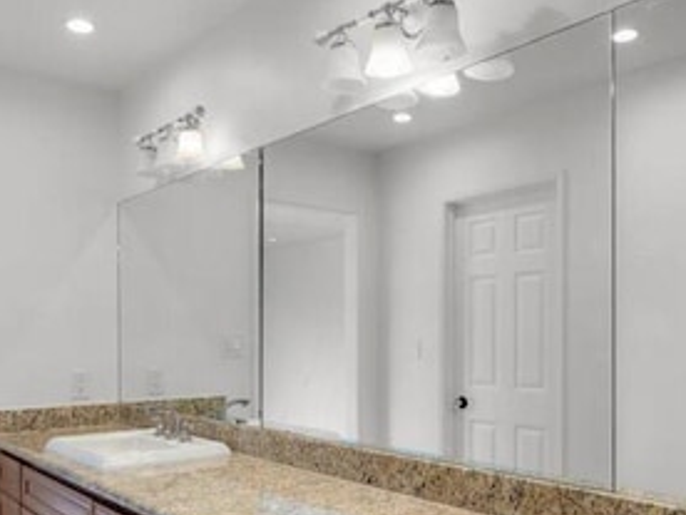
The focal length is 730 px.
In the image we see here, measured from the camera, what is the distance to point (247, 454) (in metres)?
2.51

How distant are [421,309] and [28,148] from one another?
2.08 meters

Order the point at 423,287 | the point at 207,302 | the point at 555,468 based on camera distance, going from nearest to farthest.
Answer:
the point at 555,468
the point at 423,287
the point at 207,302

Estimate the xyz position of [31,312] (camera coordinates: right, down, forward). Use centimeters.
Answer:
(-133, 24, 308)

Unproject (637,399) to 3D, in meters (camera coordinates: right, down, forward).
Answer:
(0.59, 0.29, 1.45)

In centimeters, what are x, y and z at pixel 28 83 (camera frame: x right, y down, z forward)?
(-135, -73, 322)

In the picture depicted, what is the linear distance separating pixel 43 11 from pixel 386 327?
1.71 m

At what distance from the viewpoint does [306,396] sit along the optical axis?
2.31 m

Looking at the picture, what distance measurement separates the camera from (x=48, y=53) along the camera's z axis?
303cm

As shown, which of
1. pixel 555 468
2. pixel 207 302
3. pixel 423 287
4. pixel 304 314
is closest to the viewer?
pixel 555 468

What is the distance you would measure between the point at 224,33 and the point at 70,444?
156cm

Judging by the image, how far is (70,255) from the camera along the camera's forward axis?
3.22 meters

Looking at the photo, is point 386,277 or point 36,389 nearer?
point 386,277

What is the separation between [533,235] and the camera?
169 centimetres

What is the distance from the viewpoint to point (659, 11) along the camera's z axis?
145 cm

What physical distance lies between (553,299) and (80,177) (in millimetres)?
2378

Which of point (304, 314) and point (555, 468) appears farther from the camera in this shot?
point (304, 314)

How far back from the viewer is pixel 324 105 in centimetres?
227

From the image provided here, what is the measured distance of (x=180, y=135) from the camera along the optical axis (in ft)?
9.26

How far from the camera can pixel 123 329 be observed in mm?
3305

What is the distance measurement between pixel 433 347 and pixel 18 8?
191 cm

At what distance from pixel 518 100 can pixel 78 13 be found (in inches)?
68.2

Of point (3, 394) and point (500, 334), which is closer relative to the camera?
point (500, 334)
